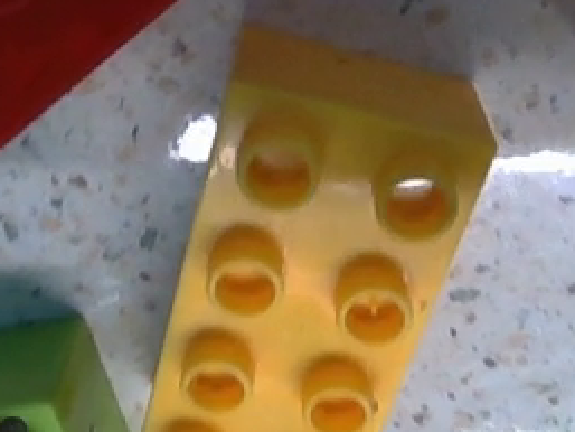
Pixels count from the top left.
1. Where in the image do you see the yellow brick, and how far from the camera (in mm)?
312,283, 108 mm
